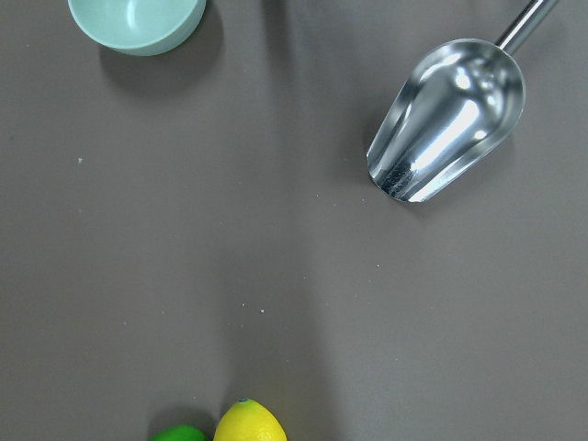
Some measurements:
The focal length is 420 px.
dist the surface at <367, 344> to the surface at <344, 311> (centimetres): 3.6
3D distance between the surface at <84, 289> and the surface at <540, 110> (centimetres): 47.4
estimated 3D distance, the surface at <466, 117> to the surface at <280, 61> (centimetres): 18.5
the surface at <280, 61> observed depth (centimetres): 42.3
